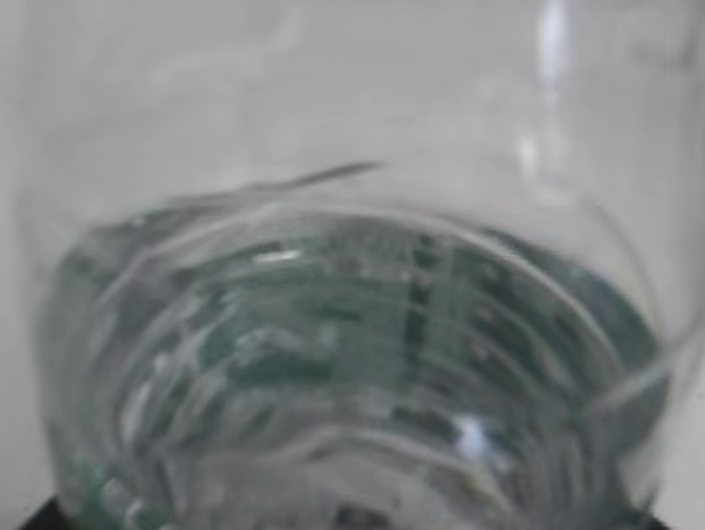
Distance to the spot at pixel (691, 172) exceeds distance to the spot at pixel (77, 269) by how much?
Approximately 0.075 metres.
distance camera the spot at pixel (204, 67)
I'd estimate 0.321 metres.
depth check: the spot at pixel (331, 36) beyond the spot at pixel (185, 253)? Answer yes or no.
Yes
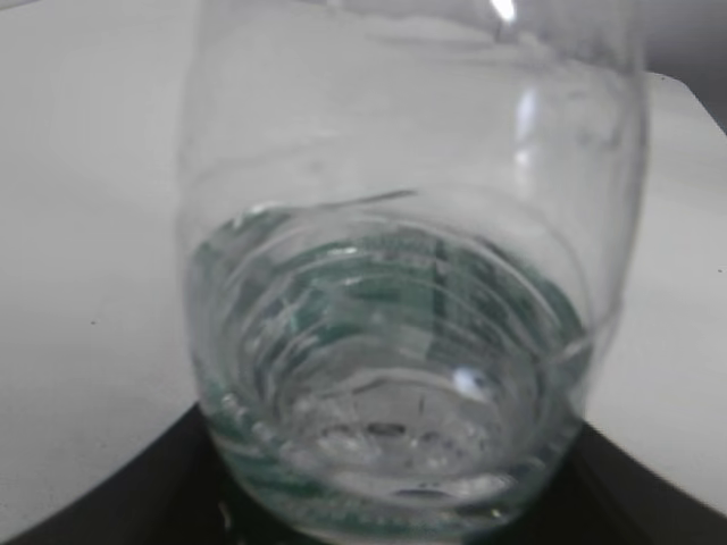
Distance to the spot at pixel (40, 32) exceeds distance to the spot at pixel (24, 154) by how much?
Approximately 0.110 metres.
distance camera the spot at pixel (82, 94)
I'd estimate 0.313 metres.
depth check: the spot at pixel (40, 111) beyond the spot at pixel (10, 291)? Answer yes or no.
Yes
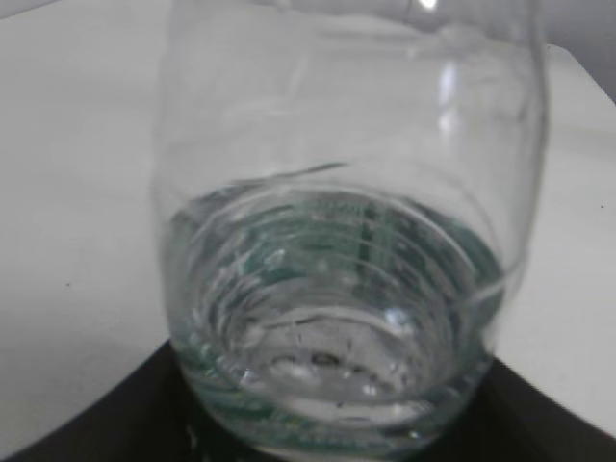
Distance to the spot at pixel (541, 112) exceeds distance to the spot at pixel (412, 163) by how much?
Approximately 0.064 metres.
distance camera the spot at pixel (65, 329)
I'd estimate 0.174 metres.
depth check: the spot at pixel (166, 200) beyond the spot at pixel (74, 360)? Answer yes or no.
Yes
